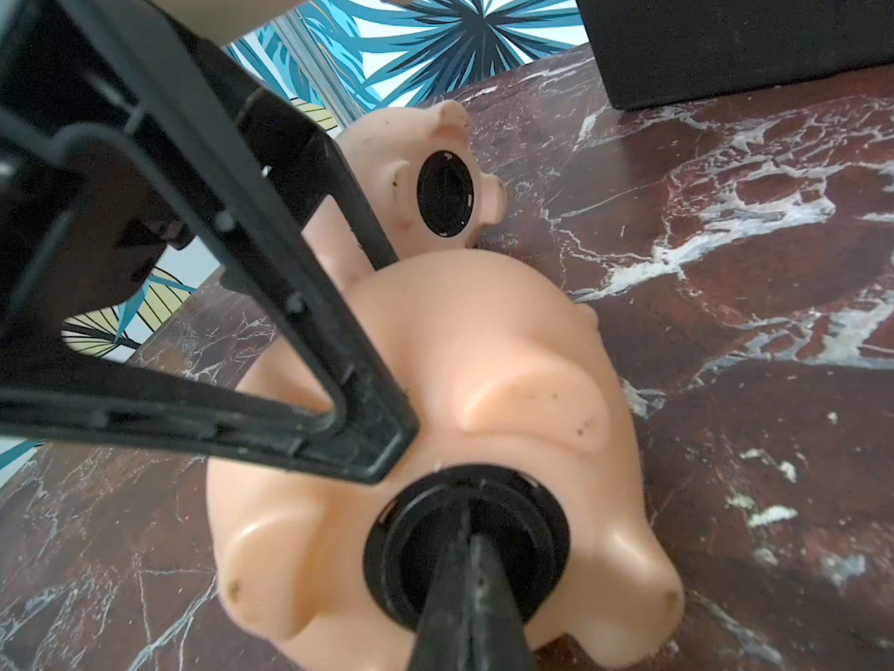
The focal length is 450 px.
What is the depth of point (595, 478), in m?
0.096
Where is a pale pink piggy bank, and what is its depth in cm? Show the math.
Position in the image: (497, 357)
Opposite edges: (209, 513), (635, 441)
Span in pixels = √((635 - 209)² + (513 - 441)²) = 432 px
Actual span ≈ 9.7 cm
Depth = focal length · actual span / span in pixels = 450 · 9.7 / 432 = 10.1 cm
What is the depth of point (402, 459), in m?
0.089
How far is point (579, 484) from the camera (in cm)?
9.4
